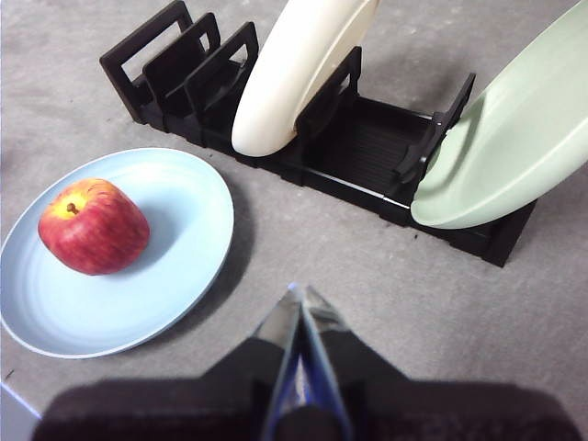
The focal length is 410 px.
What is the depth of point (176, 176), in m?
0.395
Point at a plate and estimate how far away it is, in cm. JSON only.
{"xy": [139, 286], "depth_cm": 33.6}
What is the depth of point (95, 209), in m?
0.303
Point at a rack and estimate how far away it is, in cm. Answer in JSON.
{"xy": [358, 152], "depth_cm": 39.1}
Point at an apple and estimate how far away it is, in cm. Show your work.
Position in the image: (93, 227)
Edges: (58, 195), (130, 263)
Apparent span = √((130 - 58)² + (263 - 195)²) = 99 px
Real span ≈ 7.3 cm
Distance from the camera = focal length · real span / apparent span = 410 · 7.3 / 99 = 30.2 cm
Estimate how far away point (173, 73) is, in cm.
42.9
